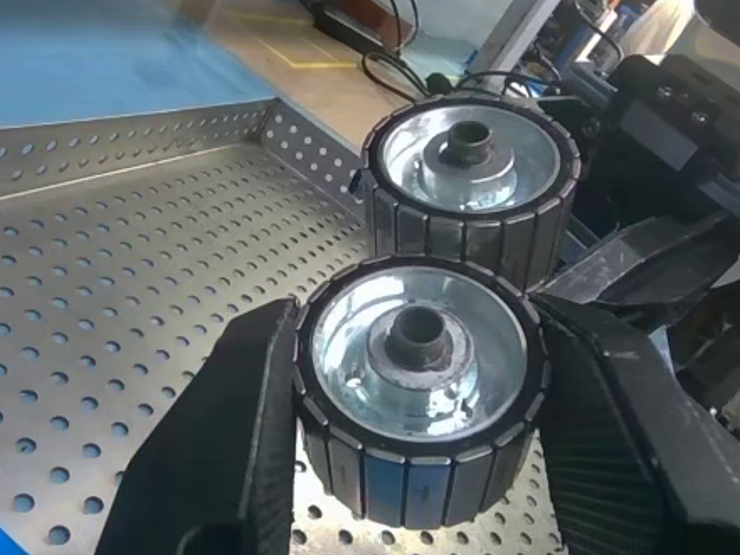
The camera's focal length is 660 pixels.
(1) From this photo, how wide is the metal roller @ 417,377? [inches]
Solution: About 1.4 in.
